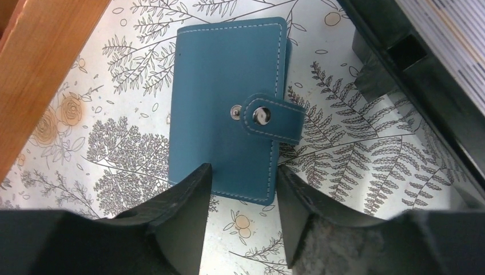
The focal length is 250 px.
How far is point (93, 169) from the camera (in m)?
0.215
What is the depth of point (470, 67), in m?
0.062
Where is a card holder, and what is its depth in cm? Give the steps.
Location: (233, 117)
Edge pixels: (233, 198), (242, 20)
Apparent span = sqrt((242 - 233)**2 + (198 - 20)**2) = 178 px
Physical span ~ 10.2 cm
Depth = focal length * physical span / apparent span = 250 * 10.2 / 178 = 14.3 cm
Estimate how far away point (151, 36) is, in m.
0.185
